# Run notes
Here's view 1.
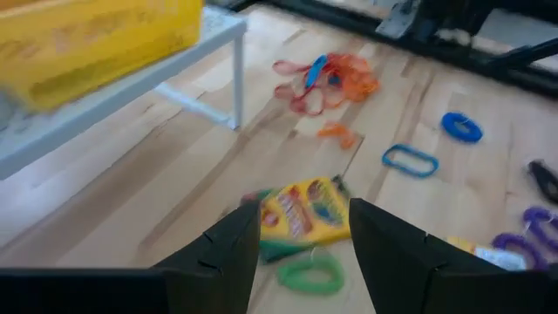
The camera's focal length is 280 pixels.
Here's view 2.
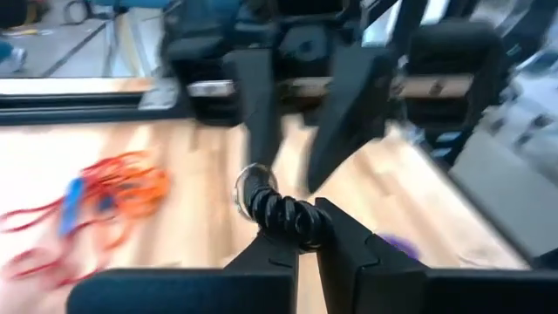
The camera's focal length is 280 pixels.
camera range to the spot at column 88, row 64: 2820 mm
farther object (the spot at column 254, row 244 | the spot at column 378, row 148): the spot at column 378, row 148
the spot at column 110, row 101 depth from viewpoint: 486 mm
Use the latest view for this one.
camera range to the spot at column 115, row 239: 292 mm
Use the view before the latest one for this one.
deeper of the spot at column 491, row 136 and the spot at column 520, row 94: the spot at column 520, row 94
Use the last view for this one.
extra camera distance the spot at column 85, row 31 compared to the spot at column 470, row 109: 3360 mm
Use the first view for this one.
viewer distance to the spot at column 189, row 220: 278 mm
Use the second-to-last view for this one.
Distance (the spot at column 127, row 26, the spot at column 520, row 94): 591 mm
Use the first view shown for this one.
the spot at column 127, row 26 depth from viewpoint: 171 mm
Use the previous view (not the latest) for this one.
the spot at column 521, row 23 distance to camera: 741 mm
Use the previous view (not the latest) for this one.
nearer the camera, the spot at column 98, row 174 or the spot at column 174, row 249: the spot at column 174, row 249
